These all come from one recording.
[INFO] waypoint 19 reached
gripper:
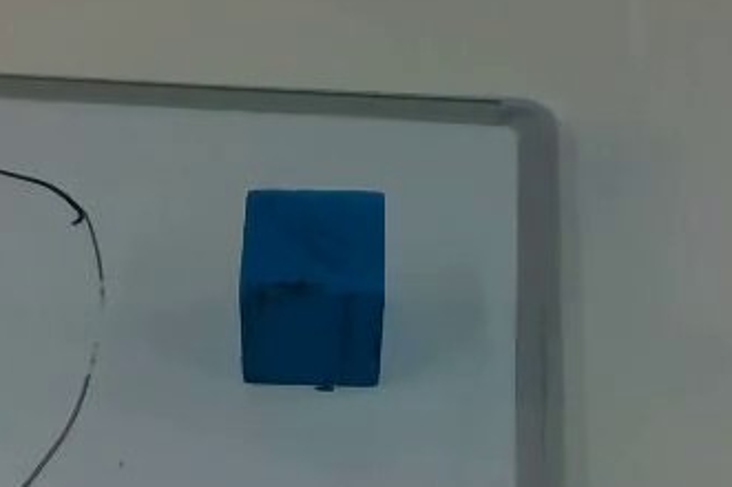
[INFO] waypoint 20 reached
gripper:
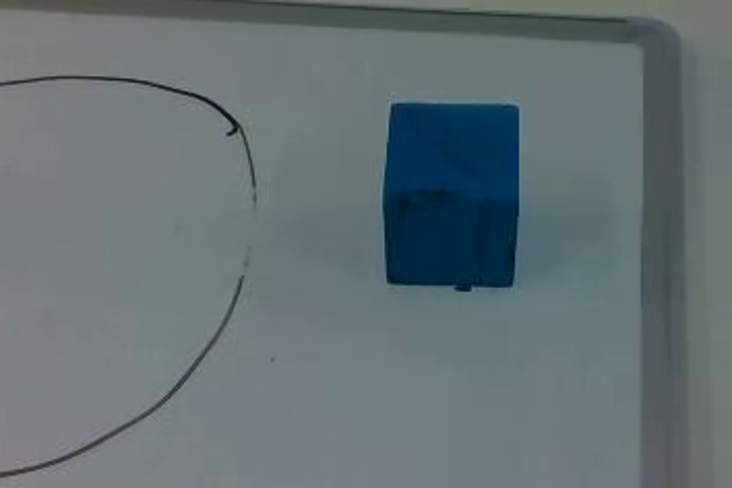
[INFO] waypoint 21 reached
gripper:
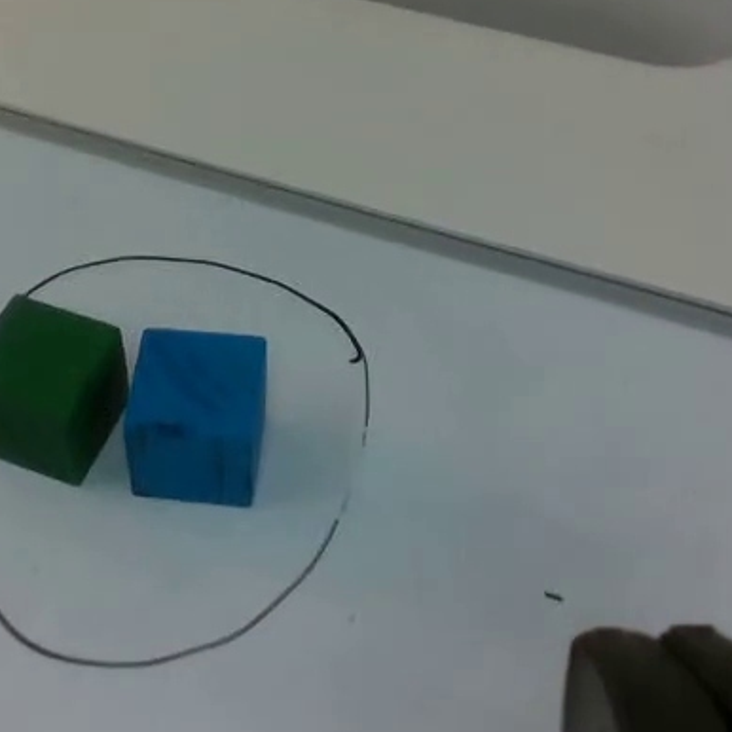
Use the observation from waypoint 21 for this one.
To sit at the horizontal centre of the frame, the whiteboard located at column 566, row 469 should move left.
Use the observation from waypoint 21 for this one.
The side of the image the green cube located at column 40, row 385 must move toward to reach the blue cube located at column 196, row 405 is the right.
